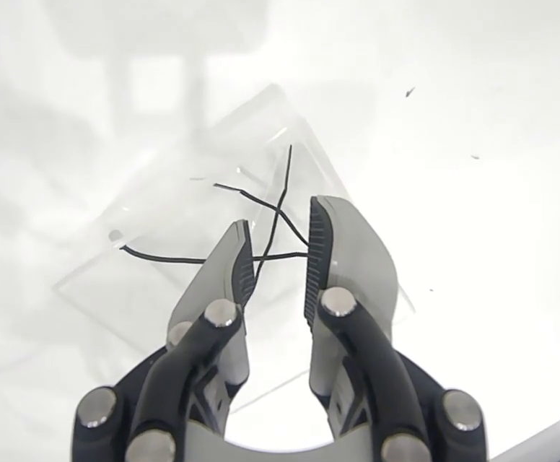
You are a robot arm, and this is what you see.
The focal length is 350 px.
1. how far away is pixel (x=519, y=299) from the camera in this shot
About 21.6 cm from the camera.
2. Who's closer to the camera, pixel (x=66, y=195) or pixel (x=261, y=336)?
I'd say pixel (x=66, y=195).
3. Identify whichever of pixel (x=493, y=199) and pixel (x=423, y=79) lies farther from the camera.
Pixel (x=493, y=199) is more distant.
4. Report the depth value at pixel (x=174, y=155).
Somewhere near 13.3 cm.
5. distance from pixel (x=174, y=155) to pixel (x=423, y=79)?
I get 10.3 cm.
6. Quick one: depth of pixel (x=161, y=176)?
It's 13.6 cm away.
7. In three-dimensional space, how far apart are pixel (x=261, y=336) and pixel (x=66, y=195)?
12.2 cm
